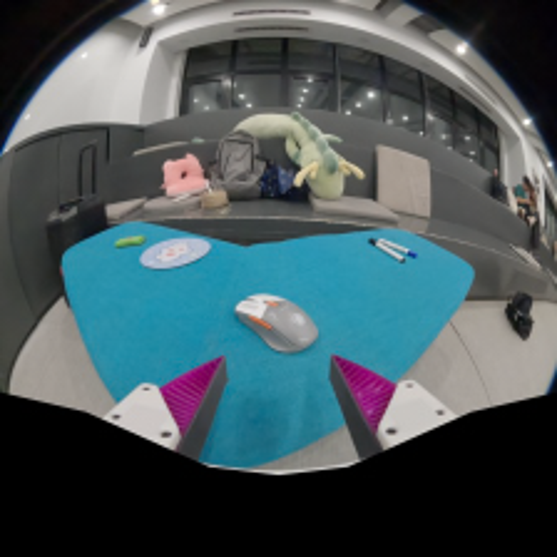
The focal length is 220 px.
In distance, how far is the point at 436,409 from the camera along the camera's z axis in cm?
6.5

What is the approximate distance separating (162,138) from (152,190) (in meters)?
0.777

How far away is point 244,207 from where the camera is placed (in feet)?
3.478

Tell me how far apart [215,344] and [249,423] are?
12.4 centimetres

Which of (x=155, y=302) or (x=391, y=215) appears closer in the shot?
(x=155, y=302)

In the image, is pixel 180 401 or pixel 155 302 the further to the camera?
pixel 155 302

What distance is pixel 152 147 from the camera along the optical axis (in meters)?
1.238

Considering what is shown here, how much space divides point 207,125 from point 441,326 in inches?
85.24

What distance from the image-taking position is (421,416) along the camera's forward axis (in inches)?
2.54

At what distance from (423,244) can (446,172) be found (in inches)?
75.59

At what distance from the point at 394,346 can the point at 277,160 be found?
4.315 ft

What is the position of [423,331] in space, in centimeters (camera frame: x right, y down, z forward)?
(25.0, 9.3, 30.5)

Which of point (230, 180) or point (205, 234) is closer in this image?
point (205, 234)

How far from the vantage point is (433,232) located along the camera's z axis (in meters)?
0.931

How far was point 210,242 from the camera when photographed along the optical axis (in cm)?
61.2

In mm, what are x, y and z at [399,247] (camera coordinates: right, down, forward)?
(383, -97, 615)

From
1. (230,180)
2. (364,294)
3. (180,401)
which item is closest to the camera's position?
(180,401)

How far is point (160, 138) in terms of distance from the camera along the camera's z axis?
5.127 ft

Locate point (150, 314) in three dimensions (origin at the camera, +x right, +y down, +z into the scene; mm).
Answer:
(-216, 62, 317)

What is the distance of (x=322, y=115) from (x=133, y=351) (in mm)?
2101

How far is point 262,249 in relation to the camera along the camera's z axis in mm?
569

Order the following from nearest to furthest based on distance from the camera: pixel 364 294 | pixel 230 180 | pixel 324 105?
pixel 364 294
pixel 230 180
pixel 324 105

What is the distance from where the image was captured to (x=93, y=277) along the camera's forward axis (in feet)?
1.328
